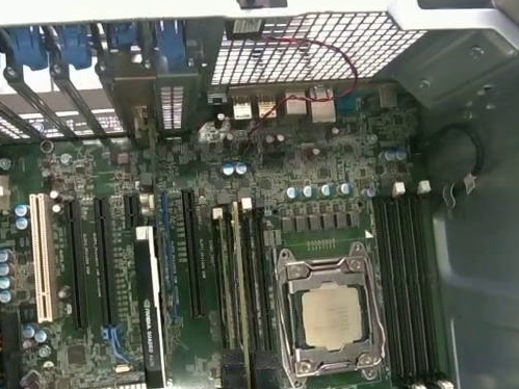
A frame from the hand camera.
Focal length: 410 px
Question: Find the true width of the processor socket.
a) 40 millimeters
b) 73 millimeters
Answer: b

Question: which of the processor socket and the black card does the camera see from farther away
a) the processor socket
b) the black card
Answer: a

